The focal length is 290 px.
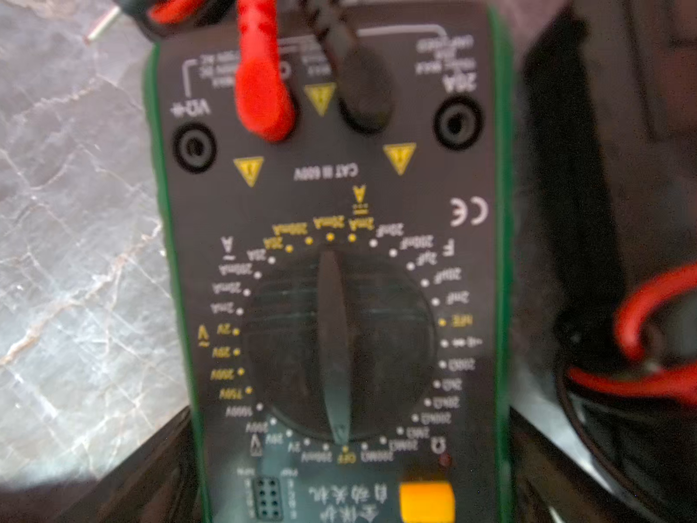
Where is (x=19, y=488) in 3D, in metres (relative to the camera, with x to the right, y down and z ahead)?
(-0.127, 0.082, 0.111)

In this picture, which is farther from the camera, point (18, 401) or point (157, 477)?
point (18, 401)

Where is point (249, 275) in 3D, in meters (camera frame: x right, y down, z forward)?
(-0.022, 0.003, 0.065)

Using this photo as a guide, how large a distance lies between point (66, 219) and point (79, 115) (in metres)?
0.031

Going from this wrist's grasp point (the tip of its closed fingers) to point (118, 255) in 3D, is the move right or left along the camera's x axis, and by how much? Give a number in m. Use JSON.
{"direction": "left", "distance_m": 0.073}

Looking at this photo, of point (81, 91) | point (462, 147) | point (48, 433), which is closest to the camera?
point (462, 147)

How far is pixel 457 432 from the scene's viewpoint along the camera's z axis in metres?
0.068

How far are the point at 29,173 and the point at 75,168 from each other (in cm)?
1.5

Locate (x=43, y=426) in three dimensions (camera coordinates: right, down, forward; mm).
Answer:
(-113, 57, 106)

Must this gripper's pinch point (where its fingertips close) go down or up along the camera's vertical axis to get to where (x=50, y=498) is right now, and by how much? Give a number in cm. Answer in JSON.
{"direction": "down", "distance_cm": 3.7}

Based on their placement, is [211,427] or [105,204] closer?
[211,427]

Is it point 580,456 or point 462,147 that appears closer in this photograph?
point 462,147

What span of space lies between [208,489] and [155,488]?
15mm

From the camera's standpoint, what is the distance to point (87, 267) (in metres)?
0.095

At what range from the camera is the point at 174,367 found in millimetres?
100

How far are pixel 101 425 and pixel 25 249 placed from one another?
0.063 metres

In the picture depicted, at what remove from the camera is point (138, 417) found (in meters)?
0.104

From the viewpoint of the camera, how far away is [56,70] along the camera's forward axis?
0.084 metres

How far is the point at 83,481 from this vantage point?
110 millimetres

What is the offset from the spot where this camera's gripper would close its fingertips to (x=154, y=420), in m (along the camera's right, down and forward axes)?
(-0.068, 0.004, 0.008)

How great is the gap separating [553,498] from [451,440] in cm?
2.4

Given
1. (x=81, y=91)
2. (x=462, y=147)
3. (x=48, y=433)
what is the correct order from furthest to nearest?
(x=48, y=433)
(x=81, y=91)
(x=462, y=147)

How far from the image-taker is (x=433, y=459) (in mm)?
69

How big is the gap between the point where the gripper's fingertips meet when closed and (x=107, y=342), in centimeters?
8.5

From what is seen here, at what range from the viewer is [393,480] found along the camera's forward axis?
0.070m

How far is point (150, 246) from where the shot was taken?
93 mm

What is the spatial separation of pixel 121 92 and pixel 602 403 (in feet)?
0.479
